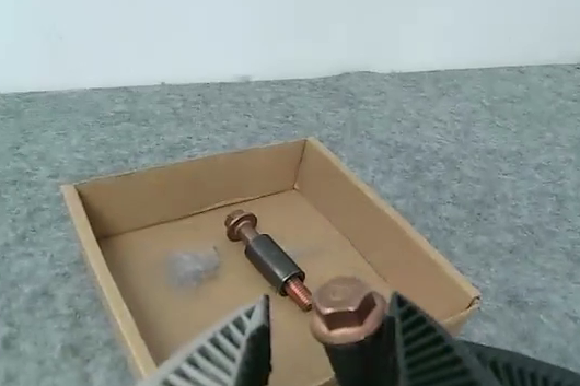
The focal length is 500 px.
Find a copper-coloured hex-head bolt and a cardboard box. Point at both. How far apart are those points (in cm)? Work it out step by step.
Copper-coloured hex-head bolt: pixel (240, 223), depth ≈ 26.7 cm
Cardboard box: pixel (134, 218), depth ≈ 26.6 cm
Gap across the image ≈ 5.6 cm
Depth gap = 26.7 − 26.6 = 0.1 cm
Straight-line distance = √(gap across the image² + depth gap²) = √(5.6² + 0.1²) = 5.6 cm
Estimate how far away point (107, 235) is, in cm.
26.3
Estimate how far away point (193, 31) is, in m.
0.397
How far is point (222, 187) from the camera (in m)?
0.286
